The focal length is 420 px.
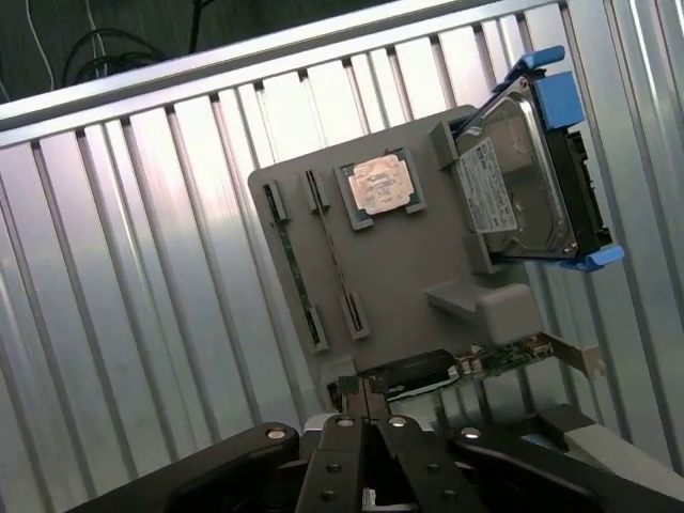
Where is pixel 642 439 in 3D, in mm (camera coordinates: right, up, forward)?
(278, -164, 382)

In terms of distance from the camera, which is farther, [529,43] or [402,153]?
[529,43]

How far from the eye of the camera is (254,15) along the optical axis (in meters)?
1.20

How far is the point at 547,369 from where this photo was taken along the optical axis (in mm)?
378

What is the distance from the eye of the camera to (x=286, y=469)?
97mm

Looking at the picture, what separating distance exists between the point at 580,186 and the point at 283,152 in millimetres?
237

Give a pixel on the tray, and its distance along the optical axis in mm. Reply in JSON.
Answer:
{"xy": [406, 278], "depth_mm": 363}

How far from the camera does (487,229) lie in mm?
318

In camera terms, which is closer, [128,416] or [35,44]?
[128,416]

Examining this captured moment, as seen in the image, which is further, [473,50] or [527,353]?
[473,50]

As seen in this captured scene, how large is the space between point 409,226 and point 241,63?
0.672 ft

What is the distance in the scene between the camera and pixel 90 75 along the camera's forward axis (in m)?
1.19

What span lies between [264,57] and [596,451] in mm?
405

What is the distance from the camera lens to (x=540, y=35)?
37.3cm

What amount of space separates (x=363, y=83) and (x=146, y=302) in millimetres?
270

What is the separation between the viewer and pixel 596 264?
0.687ft

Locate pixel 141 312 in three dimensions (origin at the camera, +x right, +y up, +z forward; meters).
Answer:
(-0.175, -0.045, 0.367)

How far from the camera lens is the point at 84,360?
366mm
